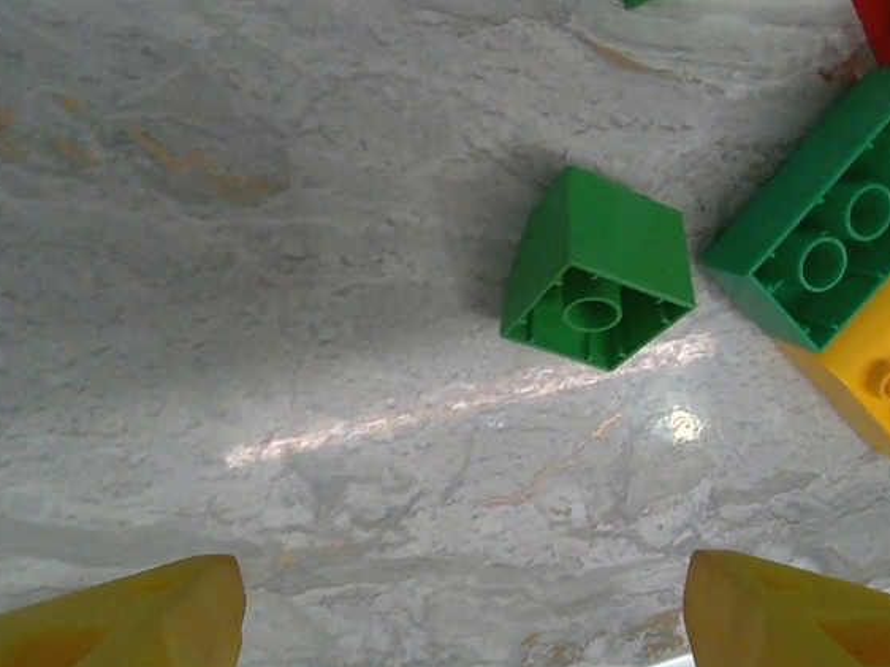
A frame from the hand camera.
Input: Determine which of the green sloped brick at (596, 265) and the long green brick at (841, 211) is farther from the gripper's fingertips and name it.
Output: The long green brick.
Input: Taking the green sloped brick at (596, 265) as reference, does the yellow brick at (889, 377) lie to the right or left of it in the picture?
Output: Right.
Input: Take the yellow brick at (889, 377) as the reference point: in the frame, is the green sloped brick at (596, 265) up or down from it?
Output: Up.
